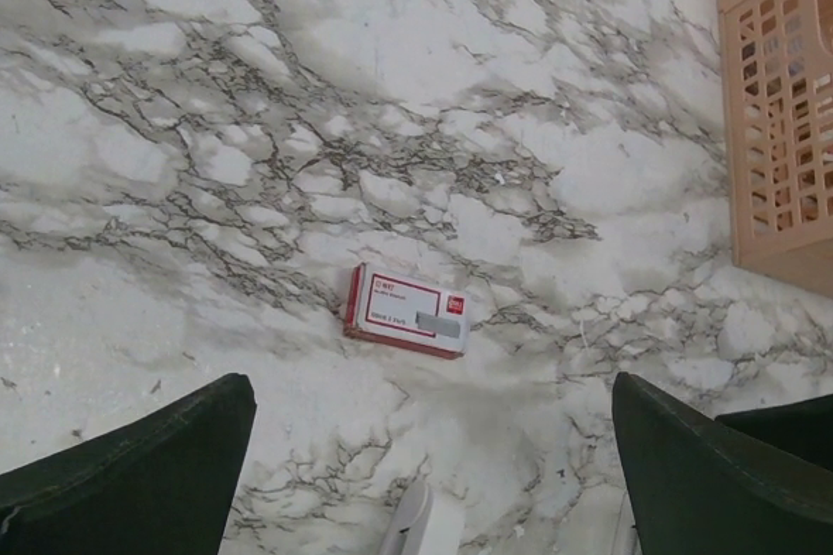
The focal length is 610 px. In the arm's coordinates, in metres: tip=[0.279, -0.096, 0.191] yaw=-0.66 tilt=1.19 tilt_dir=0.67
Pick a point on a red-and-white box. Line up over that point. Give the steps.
Red-and-white box: pixel (407, 315)
Spot straight below the gripper: (253, 427)
Offset right in the picture ≈ 0.073 m
Offset up in the picture ≈ 0.061 m
Picture right, in the arm's axes = (cos(yaw), sin(yaw)) = (cos(-0.66), sin(-0.66)) = (0.790, -0.613)
Picture up, in the arm's axes = (-sin(yaw), cos(yaw)) = (0.613, 0.790)
Move = offset right · picture right + offset up · picture up = 0.073 · (0.790, -0.613) + 0.061 · (0.613, 0.790) = (0.095, 0.003) m
Goal = tip + move = (0.279, -0.096) + (0.095, 0.003) = (0.374, -0.093) m
Length of the move = √(0.095² + 0.003²) = 0.095 m
Lined up to begin with (within 0.02 m)? 0.095 ≥ 0.02, so no
